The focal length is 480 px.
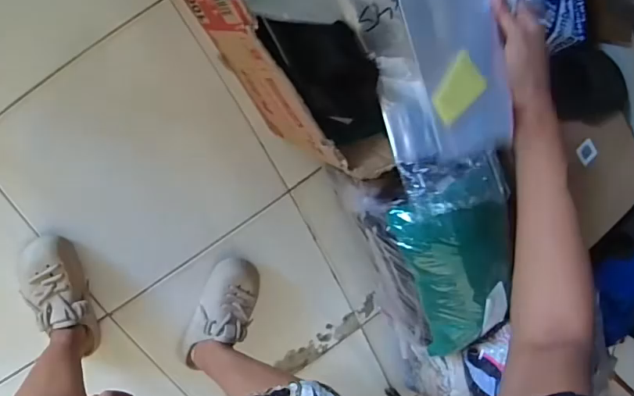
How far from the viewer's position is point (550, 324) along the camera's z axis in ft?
1.129

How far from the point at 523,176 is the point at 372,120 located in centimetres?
30.3

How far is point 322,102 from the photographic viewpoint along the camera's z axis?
0.686m

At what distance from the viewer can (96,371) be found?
89.7cm

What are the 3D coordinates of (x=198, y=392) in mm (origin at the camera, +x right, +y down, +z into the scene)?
(-222, 402, 911)

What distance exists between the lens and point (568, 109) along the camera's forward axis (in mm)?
769

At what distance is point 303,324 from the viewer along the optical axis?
1.012m

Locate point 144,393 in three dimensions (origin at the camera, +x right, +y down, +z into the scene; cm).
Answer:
(-33.3, 41.0, 89.1)

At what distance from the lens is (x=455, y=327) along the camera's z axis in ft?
2.475

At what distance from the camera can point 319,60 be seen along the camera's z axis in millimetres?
639

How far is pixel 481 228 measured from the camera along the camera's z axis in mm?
643

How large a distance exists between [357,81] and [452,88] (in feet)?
0.903

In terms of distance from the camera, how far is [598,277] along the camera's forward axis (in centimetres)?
71.0

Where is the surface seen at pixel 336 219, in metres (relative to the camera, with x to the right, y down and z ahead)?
(0.038, 0.042, 0.936)
